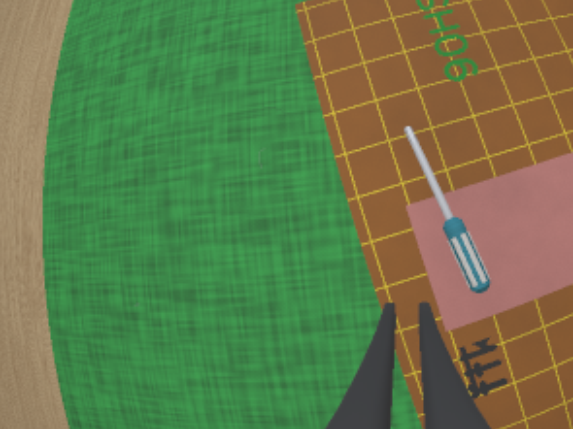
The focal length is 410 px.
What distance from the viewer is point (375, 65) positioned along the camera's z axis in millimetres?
228

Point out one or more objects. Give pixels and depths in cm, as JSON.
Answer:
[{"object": "screwdriver", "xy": [455, 228], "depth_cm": 19.6}]

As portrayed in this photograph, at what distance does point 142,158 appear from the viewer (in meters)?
0.263

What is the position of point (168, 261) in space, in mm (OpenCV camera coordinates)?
(-75, 29, 251)

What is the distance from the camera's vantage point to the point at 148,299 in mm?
253

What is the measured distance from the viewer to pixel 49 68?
1.578m

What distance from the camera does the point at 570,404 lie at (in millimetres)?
179

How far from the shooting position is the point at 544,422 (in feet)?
0.598

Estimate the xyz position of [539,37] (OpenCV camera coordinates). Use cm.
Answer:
(15.0, -11.0, 20.2)

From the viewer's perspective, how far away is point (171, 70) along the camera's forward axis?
265mm

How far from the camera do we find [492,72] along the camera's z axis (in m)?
0.209
